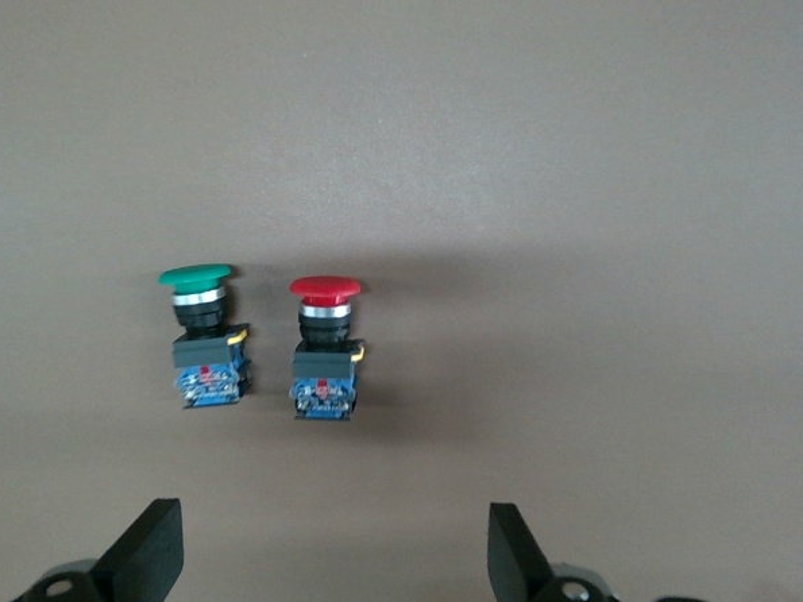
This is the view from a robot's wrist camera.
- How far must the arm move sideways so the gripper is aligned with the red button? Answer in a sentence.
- For the fingers to line up with the red button, the hand should shift 1.6 cm to the left.
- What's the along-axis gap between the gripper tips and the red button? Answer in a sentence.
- Ignoring sideways offset, the red button is ahead of the fingertips along the approach axis by 12.1 cm.
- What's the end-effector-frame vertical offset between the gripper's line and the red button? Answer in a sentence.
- Viewed through the wrist-mounted camera, the red button is displaced vertically from the gripper's boresight by 6.5 cm up.
